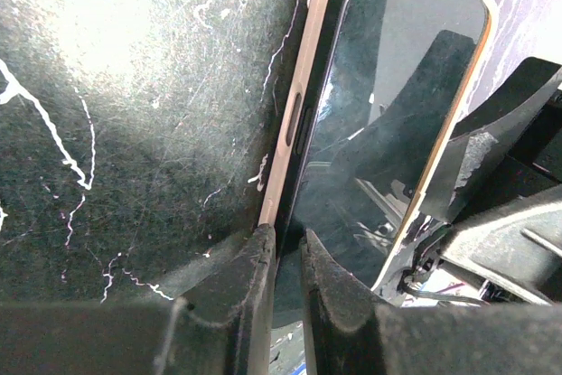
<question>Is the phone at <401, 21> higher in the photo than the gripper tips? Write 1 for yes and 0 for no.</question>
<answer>1</answer>
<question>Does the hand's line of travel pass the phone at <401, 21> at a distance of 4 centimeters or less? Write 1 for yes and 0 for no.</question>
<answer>0</answer>
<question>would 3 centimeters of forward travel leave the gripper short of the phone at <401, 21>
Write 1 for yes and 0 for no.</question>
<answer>1</answer>
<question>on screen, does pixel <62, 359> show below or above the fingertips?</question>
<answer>below</answer>
